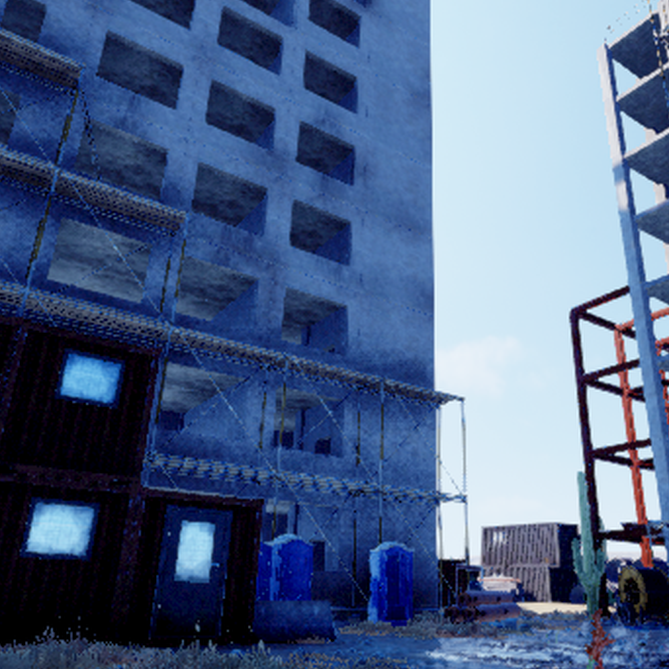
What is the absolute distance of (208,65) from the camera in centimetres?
2544

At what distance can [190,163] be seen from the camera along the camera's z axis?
2361 centimetres

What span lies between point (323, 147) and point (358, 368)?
11.3 m

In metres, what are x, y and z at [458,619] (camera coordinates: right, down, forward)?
(3.74, 8.50, 18.46)

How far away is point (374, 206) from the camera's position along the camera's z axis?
2811 centimetres

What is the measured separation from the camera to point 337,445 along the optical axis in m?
24.6

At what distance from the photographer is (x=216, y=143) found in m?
24.5

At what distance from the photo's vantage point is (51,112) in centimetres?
2131

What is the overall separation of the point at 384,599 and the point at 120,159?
1873cm

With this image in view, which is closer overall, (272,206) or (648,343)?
(272,206)

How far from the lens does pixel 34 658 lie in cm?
742

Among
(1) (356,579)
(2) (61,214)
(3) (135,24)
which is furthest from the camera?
(3) (135,24)

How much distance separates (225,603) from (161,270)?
12.9m

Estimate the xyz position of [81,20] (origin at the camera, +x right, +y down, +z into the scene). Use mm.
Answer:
(-9005, -11229, 22962)

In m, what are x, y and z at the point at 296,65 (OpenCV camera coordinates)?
(-1.64, -11.98, 28.10)

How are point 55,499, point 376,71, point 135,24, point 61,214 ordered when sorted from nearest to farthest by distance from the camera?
1. point 55,499
2. point 61,214
3. point 135,24
4. point 376,71

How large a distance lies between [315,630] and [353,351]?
13.5 meters

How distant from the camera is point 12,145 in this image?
66.6ft

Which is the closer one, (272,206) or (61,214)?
(61,214)

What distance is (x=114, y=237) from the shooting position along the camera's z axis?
21.5 meters

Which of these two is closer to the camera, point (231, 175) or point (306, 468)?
point (306, 468)

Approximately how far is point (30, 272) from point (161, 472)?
6976 mm

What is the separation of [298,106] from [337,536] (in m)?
18.0
